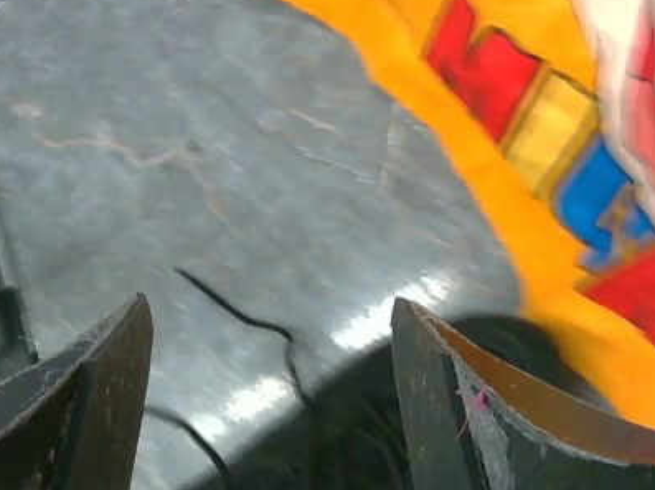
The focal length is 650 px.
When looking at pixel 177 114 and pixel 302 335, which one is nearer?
pixel 302 335

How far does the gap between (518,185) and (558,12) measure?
0.351 feet

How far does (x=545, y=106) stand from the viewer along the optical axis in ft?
1.037

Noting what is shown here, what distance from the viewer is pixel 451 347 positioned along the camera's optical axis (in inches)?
4.51

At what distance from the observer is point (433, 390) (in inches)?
4.42

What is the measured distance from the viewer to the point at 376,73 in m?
0.442

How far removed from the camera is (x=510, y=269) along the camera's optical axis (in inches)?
15.35

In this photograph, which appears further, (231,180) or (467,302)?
(231,180)

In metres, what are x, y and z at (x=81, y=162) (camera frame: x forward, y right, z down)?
(0.526, -0.206, -0.069)

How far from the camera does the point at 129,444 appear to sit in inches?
4.87

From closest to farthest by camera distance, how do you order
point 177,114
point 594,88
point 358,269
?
point 594,88 → point 358,269 → point 177,114

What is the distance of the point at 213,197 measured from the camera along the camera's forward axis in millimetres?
472

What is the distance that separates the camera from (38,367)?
4.00 inches

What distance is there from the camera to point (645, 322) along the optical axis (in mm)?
302

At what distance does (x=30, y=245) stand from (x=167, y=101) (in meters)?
0.166

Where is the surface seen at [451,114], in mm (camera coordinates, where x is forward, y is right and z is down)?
(397, 75, -79)

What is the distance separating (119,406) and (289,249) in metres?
0.327

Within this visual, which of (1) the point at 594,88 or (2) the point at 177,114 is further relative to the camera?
(2) the point at 177,114

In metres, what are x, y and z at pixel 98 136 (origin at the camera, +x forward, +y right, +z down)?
(0.526, -0.193, -0.091)

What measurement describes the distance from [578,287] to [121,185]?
345mm

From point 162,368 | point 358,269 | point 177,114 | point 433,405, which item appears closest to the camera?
point 433,405

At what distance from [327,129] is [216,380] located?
0.189 meters

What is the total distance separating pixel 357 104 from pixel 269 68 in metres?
0.081
